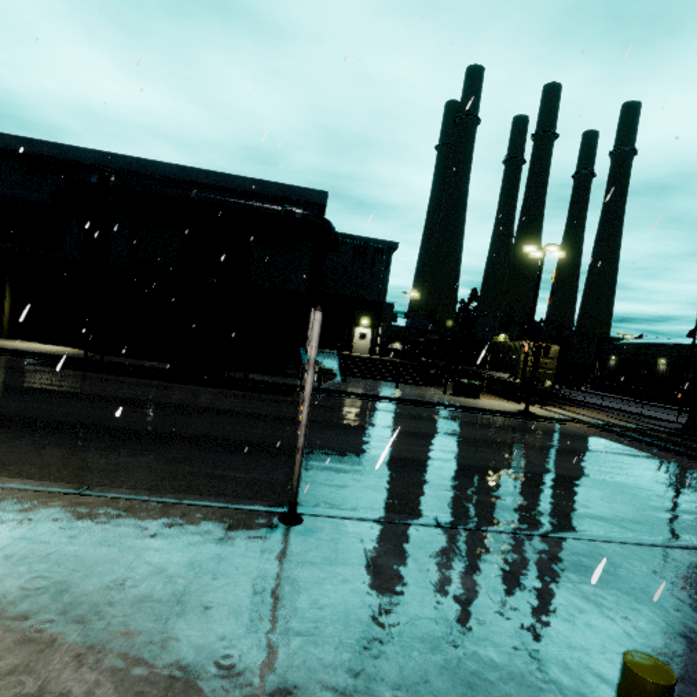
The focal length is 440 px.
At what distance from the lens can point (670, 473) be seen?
542 inches

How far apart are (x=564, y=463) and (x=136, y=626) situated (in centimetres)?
1271

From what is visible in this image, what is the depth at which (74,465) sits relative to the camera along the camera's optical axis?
7574 mm

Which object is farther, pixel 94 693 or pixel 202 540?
pixel 202 540

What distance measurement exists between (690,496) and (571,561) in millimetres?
8062

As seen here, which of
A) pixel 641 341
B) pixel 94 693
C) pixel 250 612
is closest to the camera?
pixel 94 693

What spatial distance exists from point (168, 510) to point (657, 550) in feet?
23.6

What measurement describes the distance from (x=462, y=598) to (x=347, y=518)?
6.79 ft

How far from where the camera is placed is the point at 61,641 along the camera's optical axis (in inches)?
126

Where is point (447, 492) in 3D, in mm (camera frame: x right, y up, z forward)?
(2023, -2965, 8788)

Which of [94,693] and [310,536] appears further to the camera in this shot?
[310,536]

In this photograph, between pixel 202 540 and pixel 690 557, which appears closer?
pixel 202 540

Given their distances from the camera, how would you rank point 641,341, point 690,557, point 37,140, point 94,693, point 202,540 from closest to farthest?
point 94,693 < point 202,540 < point 690,557 < point 37,140 < point 641,341

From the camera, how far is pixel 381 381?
31450 millimetres

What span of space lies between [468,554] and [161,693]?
12.8 ft

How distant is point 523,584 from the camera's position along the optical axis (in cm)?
493

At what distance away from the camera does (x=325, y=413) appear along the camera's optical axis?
16.3m

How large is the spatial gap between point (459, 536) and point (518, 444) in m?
10.2

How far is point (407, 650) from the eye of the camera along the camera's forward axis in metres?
3.57

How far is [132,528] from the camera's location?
5.06m

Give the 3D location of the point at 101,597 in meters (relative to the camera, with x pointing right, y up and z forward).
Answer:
(-2.16, -2.19, 3.76)

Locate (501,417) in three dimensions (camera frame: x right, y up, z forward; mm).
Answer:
(7810, -3581, 22205)

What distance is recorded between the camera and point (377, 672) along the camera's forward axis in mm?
3281
